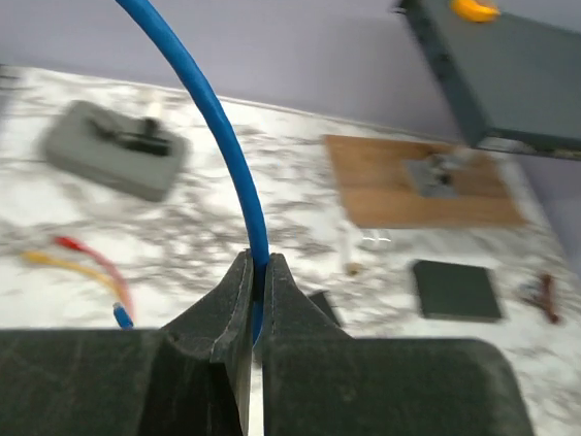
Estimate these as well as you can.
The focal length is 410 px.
I need to know: is the surface at (310, 198) over 50 centimeters from the camera? Write 1 for yes and 0 for no.

1

Who's closer to the camera, the surface at (214, 335) or the surface at (94, 98)? Use a full sentence.

Of the surface at (214, 335) and the surface at (94, 98), the shallower in depth is the surface at (214, 335).

How far is the surface at (127, 161) from where the picture was taken? Use a full sentence.

The distance between the lens and the surface at (127, 161) is 60.7 centimeters.

In this picture, how far from the camera is the surface at (440, 85)? Use a full sentence.

The range from the camera to the surface at (440, 85) is 55.8 centimeters.

I want to know how far the surface at (276, 162) is from the camera. Use a full sentence.

The depth of the surface at (276, 162) is 76.6 centimeters.

how about the surface at (136, 290), is it farther than 100 centimeters from the camera
Write 1 for yes and 0 for no.

0

Any idea how far the surface at (440, 85) is from the surface at (136, 290)? Use a full sentence.

The distance of the surface at (440, 85) from the surface at (136, 290) is about 50.7 centimeters.

